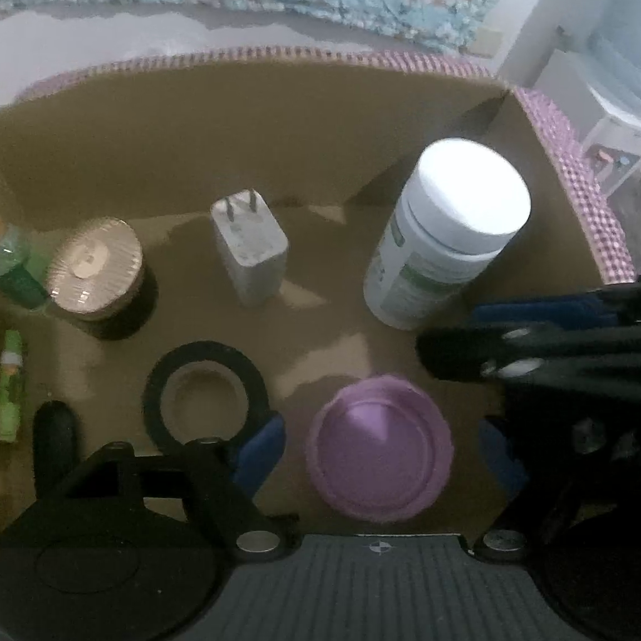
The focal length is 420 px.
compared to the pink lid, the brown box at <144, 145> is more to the left in this shot.
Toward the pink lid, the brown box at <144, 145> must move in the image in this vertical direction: down.
